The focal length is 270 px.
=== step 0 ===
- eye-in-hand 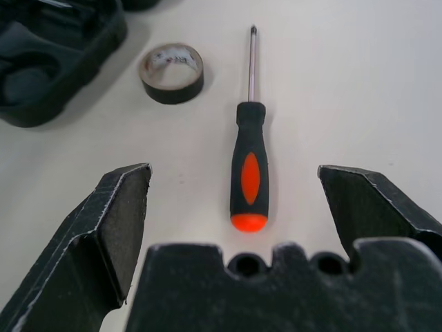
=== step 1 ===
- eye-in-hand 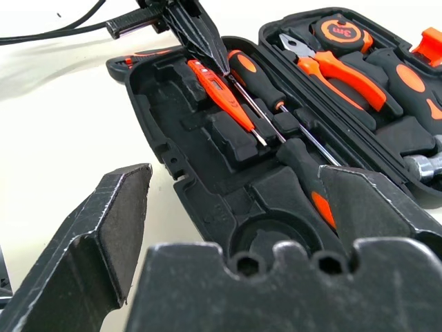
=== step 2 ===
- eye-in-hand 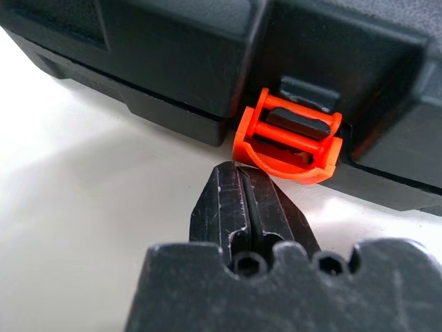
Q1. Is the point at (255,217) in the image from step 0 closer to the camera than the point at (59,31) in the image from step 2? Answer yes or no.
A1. No

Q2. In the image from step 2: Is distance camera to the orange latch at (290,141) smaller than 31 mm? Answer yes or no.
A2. No

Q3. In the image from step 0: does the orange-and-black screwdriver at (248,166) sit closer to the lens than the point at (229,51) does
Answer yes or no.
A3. Yes

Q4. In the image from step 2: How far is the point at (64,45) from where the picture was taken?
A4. 79 mm

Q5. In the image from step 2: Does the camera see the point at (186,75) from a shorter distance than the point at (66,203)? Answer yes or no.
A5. Yes

